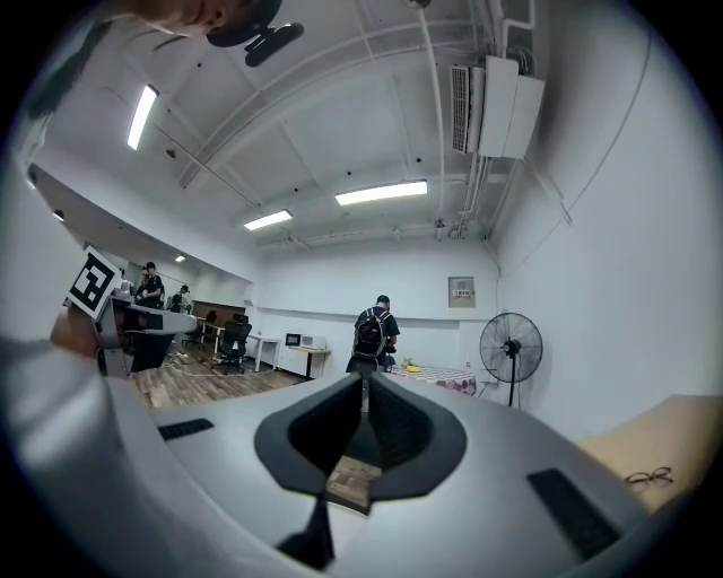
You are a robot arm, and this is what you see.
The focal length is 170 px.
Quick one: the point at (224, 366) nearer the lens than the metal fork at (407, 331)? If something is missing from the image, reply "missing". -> missing
Check whether the camera can see a floor fan. -> yes
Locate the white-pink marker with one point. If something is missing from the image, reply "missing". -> missing
